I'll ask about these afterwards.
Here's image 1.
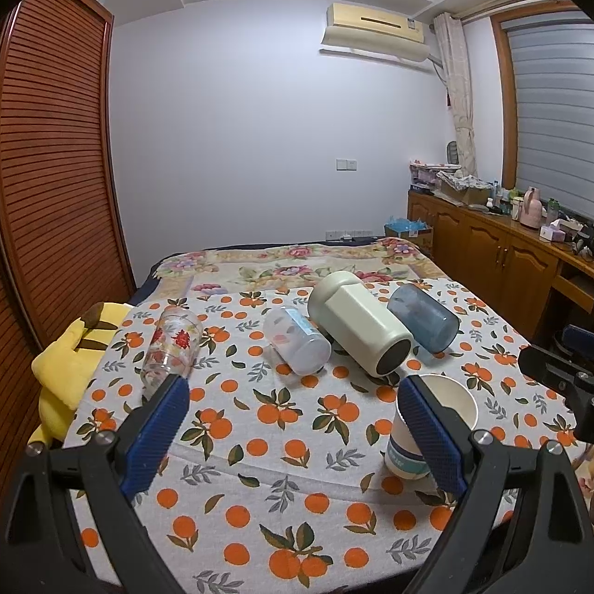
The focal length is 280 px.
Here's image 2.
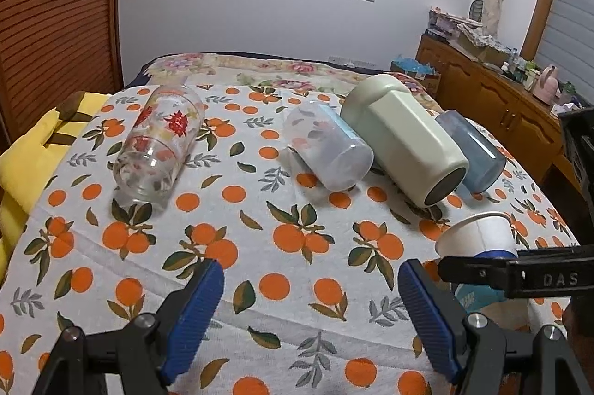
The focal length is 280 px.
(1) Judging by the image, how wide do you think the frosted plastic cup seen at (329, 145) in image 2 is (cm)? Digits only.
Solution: 5.2
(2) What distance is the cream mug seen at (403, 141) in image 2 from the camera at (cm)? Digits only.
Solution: 25.1
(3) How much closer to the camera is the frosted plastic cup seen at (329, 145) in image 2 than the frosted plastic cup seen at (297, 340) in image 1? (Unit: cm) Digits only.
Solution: 7.9
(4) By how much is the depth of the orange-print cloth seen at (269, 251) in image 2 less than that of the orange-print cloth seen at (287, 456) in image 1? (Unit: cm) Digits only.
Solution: 3.7
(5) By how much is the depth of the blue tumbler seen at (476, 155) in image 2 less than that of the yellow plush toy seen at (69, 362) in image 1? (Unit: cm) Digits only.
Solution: 13.9
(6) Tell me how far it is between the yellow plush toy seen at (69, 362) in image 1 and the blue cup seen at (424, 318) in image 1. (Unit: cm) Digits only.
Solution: 64.1
